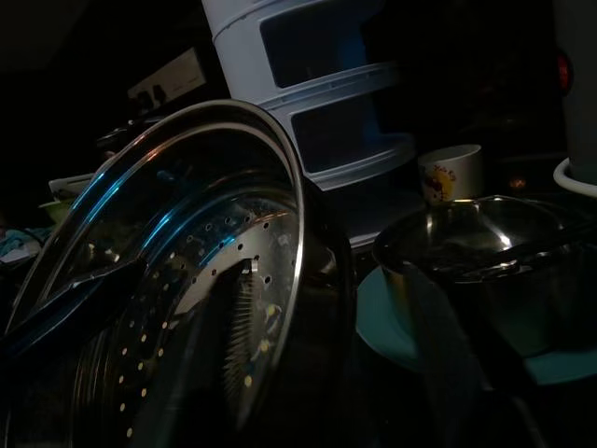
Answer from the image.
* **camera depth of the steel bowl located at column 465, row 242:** 33.9 centimetres
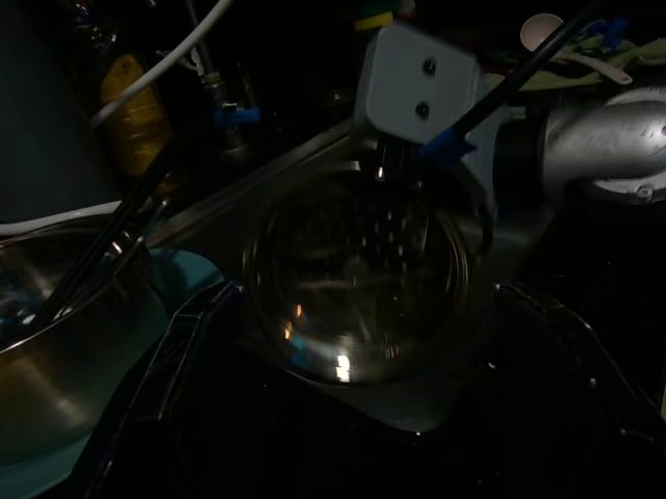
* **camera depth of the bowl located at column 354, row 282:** 16.8 centimetres
